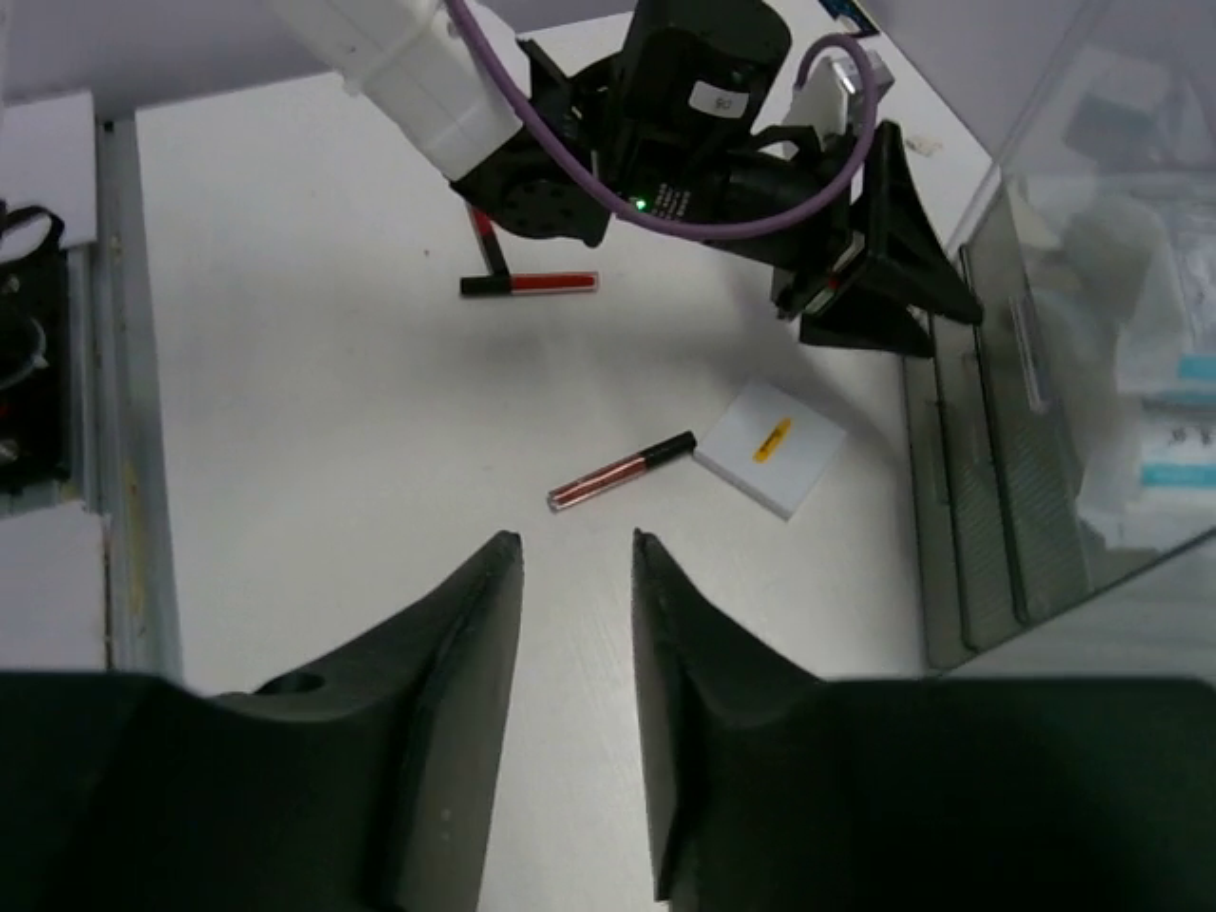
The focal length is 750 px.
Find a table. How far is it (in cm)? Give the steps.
Position in the image: (570, 542)
Opposite edges: (169, 520), (907, 457)
Apparent size = √((907 - 169)² + (520 - 457)²) = 741 px
True size ≈ 48.8 cm
Depth = focal length × true size / apparent size = 750 × 48.8 / 741 = 49.4 cm
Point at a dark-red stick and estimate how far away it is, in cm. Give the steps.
Position in the image: (618, 472)
Opposite edges: (548, 504), (695, 439)
Apparent size = √((695 - 548)² + (504 - 439)²) = 161 px
True size ≈ 10.8 cm
Depth = focal length × true size / apparent size = 750 × 10.8 / 161 = 50.3 cm
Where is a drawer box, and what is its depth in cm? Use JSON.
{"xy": [1026, 475], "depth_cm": 35.1}
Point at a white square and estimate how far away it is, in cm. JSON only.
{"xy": [768, 447], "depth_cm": 49.7}
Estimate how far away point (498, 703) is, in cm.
12.5
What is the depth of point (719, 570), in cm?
46.4
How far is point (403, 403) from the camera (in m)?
0.516
